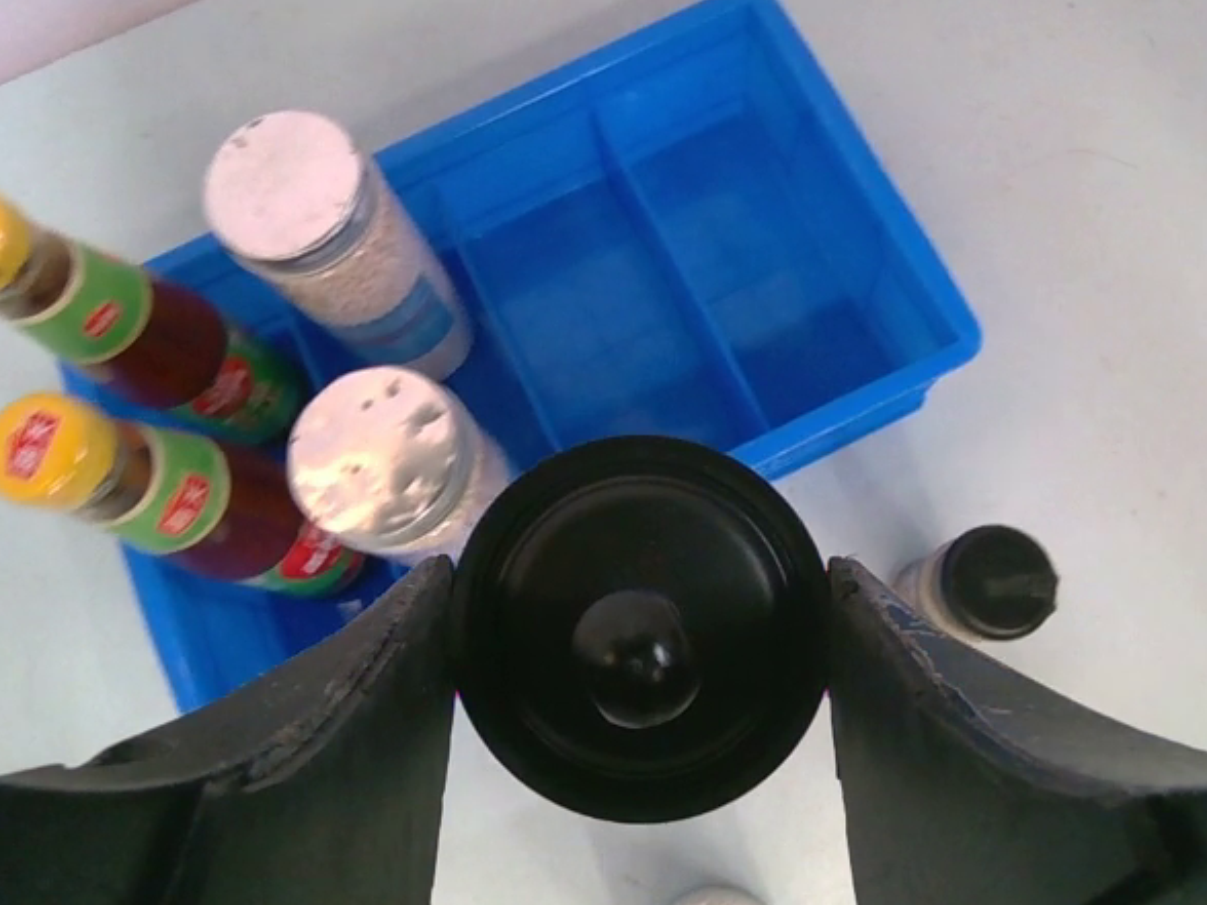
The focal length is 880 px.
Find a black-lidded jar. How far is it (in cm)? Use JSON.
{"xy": [639, 631], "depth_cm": 12.6}
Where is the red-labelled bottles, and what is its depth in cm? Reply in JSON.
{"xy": [163, 489], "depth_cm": 27.6}
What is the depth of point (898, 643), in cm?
10.3
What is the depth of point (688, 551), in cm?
13.8
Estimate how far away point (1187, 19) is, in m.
0.47
